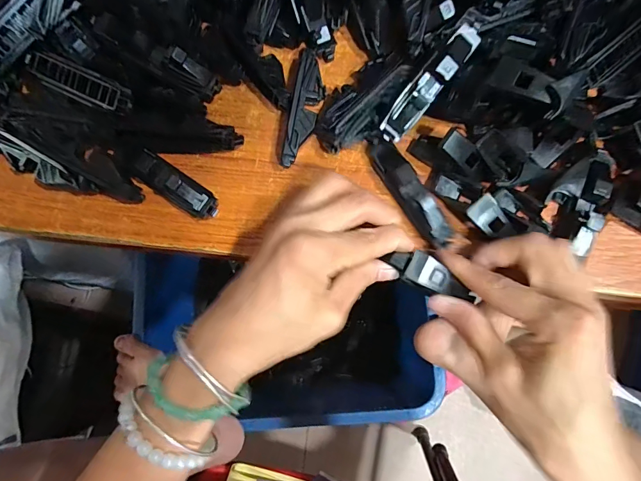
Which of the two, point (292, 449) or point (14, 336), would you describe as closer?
point (14, 336)

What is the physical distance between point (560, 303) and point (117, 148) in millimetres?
264

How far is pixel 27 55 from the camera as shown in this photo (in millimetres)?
246

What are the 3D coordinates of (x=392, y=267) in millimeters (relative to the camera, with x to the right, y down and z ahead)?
(42, 16, 233)

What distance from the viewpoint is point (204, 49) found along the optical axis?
0.26 meters

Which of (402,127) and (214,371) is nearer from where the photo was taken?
(214,371)

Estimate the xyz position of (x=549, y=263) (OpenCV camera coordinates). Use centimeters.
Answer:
(12.0, 1.2, 20.8)

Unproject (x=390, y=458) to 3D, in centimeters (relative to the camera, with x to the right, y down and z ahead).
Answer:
(13.7, 42.7, 77.6)

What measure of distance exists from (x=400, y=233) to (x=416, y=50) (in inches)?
4.69

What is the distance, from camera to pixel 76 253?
724mm

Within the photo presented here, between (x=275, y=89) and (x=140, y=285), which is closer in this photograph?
(x=275, y=89)

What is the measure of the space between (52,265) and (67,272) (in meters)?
0.03

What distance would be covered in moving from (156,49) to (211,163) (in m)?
0.07

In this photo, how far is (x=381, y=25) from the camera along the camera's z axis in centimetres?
25.7

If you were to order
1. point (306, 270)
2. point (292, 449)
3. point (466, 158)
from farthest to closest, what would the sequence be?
1. point (292, 449)
2. point (466, 158)
3. point (306, 270)

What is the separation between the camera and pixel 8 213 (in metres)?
0.26

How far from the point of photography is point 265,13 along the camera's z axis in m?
0.25

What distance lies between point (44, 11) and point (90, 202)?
0.364ft

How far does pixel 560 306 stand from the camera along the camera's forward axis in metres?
0.18

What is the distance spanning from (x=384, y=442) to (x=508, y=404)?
2.212 feet

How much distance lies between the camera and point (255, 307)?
0.647 feet

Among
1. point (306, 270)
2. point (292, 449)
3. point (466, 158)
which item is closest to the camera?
point (306, 270)

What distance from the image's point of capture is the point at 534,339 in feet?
0.61
